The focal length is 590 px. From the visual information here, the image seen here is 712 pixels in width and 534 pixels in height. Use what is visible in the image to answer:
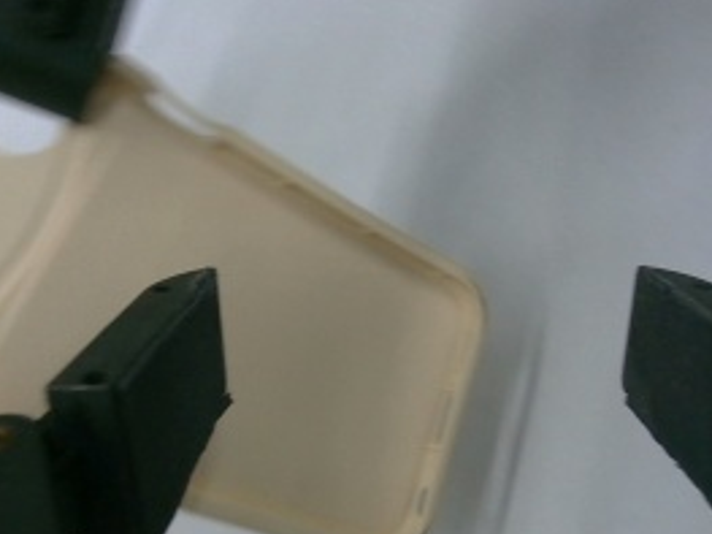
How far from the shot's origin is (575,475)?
18.1cm

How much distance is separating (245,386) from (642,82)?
20.3cm

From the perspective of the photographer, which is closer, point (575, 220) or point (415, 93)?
point (575, 220)

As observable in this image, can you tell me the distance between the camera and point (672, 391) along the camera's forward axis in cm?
8.7

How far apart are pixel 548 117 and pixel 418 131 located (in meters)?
0.06

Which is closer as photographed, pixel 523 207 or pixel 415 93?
pixel 523 207

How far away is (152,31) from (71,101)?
0.910 feet

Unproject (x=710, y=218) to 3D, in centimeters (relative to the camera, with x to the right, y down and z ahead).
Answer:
(12.8, -1.8, 20.5)

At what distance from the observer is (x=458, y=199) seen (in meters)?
0.24

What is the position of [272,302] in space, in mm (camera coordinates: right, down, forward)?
(-23, 10, 164)

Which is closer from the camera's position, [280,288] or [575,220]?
[280,288]

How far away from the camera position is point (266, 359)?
16.1 cm

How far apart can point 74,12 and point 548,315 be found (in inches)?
6.62

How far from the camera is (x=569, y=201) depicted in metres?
0.23

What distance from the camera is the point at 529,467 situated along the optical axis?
18.6cm

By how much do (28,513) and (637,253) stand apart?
0.675 feet

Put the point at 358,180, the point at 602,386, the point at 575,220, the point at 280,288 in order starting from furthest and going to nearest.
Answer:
the point at 358,180 > the point at 575,220 > the point at 602,386 > the point at 280,288

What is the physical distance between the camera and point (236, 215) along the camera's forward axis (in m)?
0.16

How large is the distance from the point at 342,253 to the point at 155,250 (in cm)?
5.3

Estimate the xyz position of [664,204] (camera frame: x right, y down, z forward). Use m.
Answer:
(0.115, -0.023, 0.213)

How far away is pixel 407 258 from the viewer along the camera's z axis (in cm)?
18.3

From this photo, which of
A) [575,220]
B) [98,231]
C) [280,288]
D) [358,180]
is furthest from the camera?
[358,180]

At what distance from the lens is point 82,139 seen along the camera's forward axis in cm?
14.3
